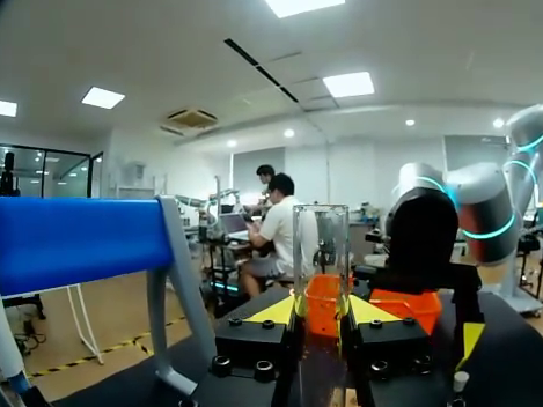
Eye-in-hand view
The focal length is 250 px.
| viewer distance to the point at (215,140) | 5.06 m |
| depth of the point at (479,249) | 0.28 m |
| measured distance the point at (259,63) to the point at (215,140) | 2.81 m |
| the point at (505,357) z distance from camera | 0.19 m |
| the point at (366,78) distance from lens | 2.58 m |
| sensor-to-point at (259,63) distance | 2.45 m |
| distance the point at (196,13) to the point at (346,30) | 1.37 m |
